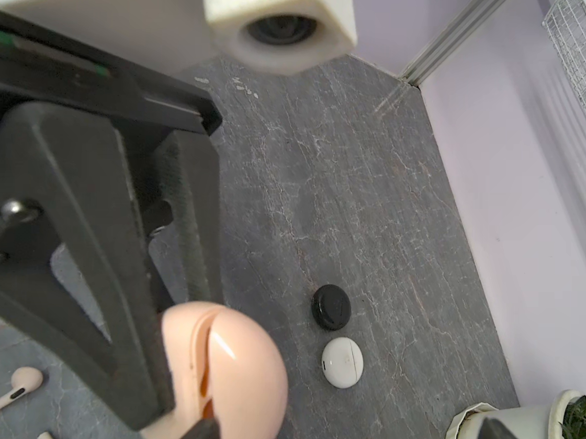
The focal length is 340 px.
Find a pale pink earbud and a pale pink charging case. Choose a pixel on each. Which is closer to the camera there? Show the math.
Pale pink earbud: pixel (26, 378), depth ≈ 23.0 cm
Pale pink charging case: pixel (224, 357), depth ≈ 9.3 cm
Comparison: 9.3 < 23.0
Closer: pale pink charging case
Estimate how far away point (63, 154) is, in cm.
8.2
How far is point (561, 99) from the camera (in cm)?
57.8
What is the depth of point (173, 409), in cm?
9.3
